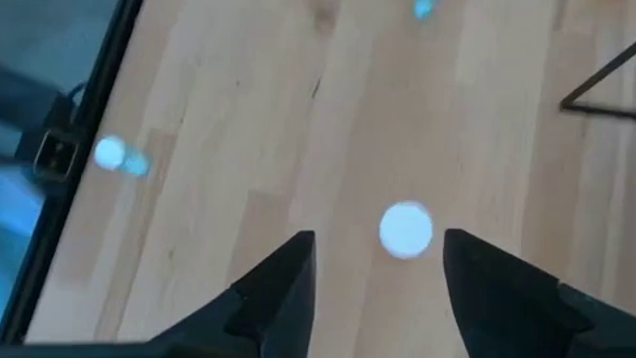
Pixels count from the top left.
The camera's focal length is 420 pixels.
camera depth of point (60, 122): 17.9 inches
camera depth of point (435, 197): 16.9 inches
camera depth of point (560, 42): 17.7 inches
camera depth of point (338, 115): 18.1 inches
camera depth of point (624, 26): 17.5 inches
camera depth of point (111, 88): 19.6 inches
